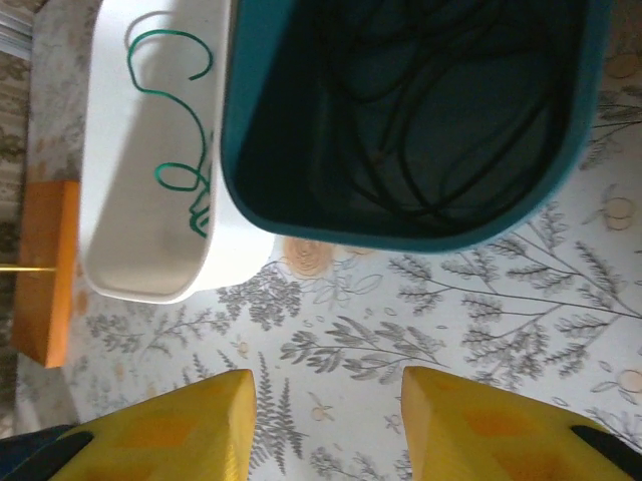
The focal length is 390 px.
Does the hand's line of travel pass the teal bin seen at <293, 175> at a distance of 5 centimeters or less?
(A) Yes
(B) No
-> (A)
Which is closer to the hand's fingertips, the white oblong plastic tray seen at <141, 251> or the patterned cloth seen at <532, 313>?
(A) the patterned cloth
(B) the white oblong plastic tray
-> (A)
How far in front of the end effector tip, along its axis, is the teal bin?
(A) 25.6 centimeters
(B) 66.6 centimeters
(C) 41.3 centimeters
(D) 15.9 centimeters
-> (D)
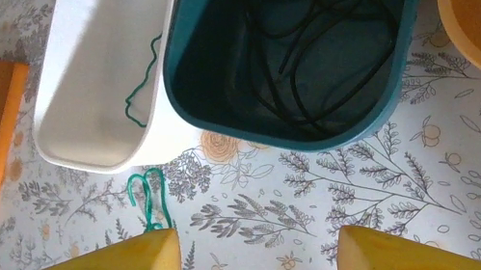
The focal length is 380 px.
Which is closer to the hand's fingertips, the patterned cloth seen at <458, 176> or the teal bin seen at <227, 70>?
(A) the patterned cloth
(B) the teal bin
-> (A)
